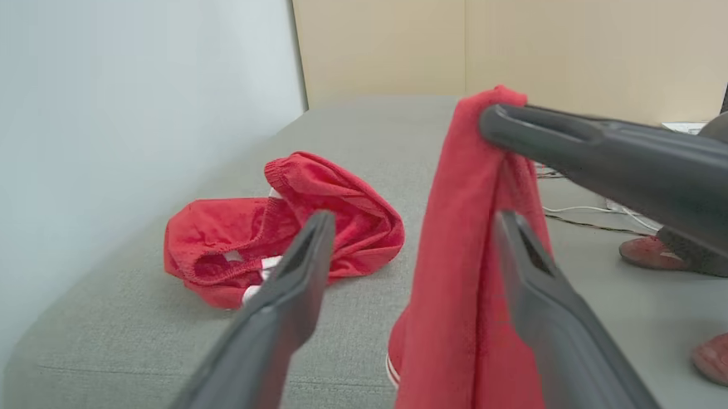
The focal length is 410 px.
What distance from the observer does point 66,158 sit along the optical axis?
1.957 ft

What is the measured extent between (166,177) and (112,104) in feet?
0.548

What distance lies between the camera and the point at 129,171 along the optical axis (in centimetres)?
71.1

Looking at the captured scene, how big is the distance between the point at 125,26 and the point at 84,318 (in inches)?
19.80

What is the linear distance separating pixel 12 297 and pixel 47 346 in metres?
0.175

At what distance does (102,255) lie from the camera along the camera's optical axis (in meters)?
0.657

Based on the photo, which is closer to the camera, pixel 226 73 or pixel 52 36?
pixel 52 36

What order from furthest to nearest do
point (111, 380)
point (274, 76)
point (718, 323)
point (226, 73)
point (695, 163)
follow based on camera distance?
point (274, 76), point (226, 73), point (718, 323), point (111, 380), point (695, 163)

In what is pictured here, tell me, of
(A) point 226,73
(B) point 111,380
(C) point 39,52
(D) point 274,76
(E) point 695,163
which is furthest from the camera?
(D) point 274,76

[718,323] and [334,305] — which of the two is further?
[718,323]

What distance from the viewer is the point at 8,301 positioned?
51.4 centimetres

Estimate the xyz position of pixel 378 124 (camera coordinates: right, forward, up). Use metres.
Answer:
(0.036, 0.926, 0.180)

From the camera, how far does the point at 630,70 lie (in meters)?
1.232

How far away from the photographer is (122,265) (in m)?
0.483

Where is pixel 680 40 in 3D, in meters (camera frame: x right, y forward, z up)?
(1.012, 1.173, 0.532)

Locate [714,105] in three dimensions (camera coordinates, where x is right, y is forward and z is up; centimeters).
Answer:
(119.4, 123.1, 34.2)

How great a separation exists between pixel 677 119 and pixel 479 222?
1.570 m

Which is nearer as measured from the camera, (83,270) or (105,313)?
(105,313)

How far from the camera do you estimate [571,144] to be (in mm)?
127

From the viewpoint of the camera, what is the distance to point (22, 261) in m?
0.535

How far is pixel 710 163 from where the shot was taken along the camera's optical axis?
0.104 metres

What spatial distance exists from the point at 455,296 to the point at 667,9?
1504 mm

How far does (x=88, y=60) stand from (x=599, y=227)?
1190mm
